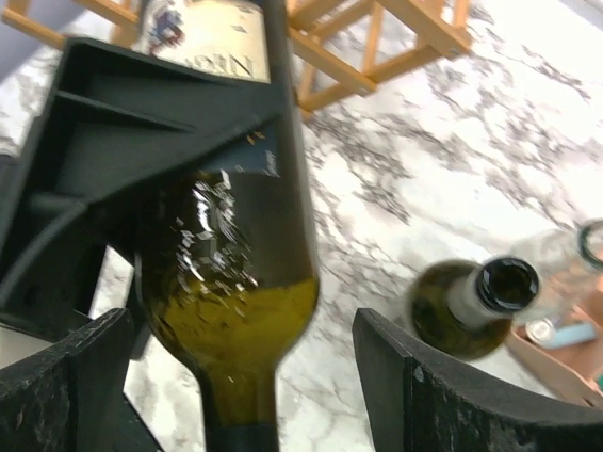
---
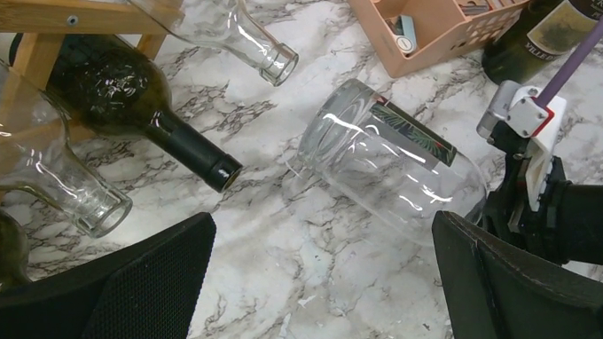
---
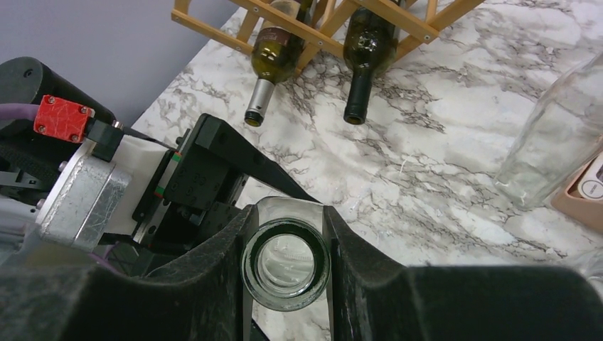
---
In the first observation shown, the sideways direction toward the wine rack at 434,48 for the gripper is right.
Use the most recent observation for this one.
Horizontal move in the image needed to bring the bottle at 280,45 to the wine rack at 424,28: right.
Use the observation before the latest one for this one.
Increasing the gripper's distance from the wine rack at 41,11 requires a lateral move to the right.
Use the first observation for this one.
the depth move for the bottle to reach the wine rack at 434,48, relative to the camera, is farther
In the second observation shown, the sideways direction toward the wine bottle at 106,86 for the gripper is left.
